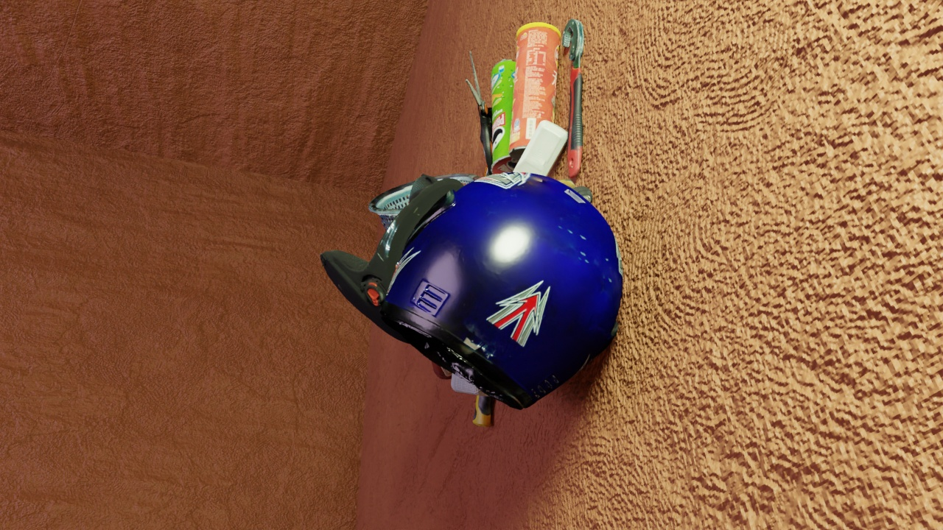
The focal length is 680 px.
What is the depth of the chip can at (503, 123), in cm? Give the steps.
Edge pixels: (503, 59), (498, 173)
Real size across the line of sight ≈ 20.1 cm
Apparent size = sqrt((503 - 498)^2 + (173 - 59)^2) = 114 px
Depth = focal length * real size / apparent size = 680 * 20.1 / 114 = 119.9 cm
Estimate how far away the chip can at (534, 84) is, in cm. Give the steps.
Edge pixels: (526, 24), (517, 162)
Real size across the line of sight ≈ 22.0 cm
Apparent size = sqrt((526 - 517)^2 + (162 - 24)^2) = 138 px
Depth = focal length * real size / apparent size = 680 * 22.0 / 138 = 108.4 cm
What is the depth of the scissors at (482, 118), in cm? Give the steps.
Edge pixels: (468, 53), (492, 162)
Real size across the line of sight ≈ 19.8 cm
Apparent size = sqrt((492 - 468)^2 + (162 - 53)^2) = 112 px
Depth = focal length * real size / apparent size = 680 * 19.8 / 112 = 120.2 cm
